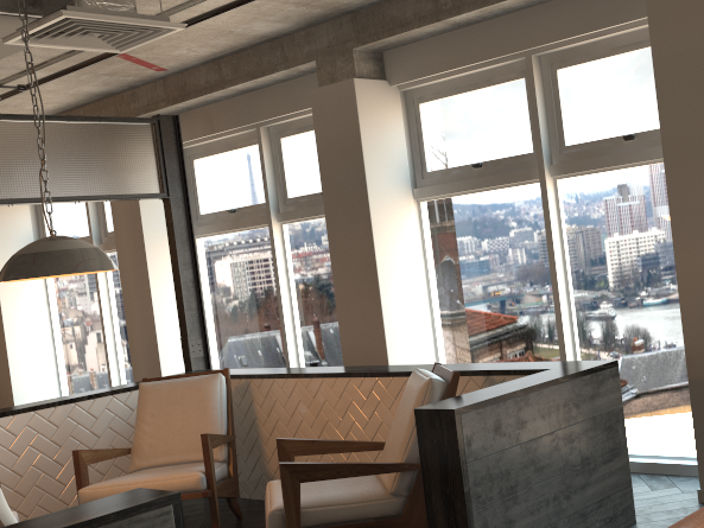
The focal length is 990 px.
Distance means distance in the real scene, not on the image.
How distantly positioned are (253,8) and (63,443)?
2.92 meters

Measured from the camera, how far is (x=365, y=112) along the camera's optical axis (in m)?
6.74

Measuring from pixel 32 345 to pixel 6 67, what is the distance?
4205 mm

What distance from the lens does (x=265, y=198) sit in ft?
27.0

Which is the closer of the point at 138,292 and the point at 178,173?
the point at 178,173

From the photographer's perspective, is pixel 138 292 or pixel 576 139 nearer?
pixel 576 139

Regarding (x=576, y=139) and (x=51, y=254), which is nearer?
(x=51, y=254)

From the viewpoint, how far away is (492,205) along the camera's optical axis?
21.4 ft

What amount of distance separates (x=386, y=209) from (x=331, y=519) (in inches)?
109

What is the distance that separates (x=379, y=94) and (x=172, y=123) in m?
2.03

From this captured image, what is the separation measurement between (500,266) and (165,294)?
11.4 feet

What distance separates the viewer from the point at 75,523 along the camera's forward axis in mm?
3007

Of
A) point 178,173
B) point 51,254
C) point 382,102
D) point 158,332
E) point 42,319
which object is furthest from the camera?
point 42,319

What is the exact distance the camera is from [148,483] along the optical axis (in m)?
5.62

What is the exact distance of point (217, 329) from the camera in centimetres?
907

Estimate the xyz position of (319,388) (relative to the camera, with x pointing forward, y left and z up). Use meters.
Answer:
(6.15, 0.17, -0.75)

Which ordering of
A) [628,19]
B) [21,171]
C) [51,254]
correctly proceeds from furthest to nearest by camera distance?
[21,171] → [628,19] → [51,254]

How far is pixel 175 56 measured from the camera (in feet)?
25.2

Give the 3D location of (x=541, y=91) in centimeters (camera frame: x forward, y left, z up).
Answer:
(608, -117, 108)

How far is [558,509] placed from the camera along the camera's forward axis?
4350 millimetres

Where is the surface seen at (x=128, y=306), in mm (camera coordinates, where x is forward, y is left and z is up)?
(9131, 1830, -366)

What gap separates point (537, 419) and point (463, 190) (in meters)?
2.64

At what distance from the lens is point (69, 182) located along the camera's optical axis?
764cm
